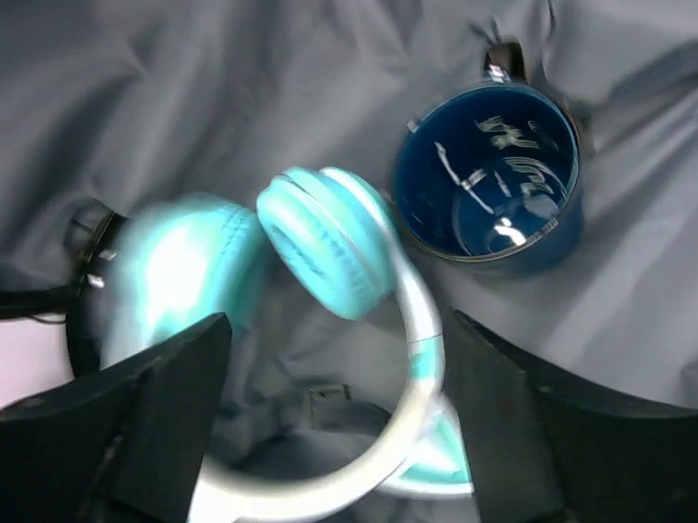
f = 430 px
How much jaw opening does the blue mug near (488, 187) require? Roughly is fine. 9 centimetres
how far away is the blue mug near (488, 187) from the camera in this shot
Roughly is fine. 25 centimetres
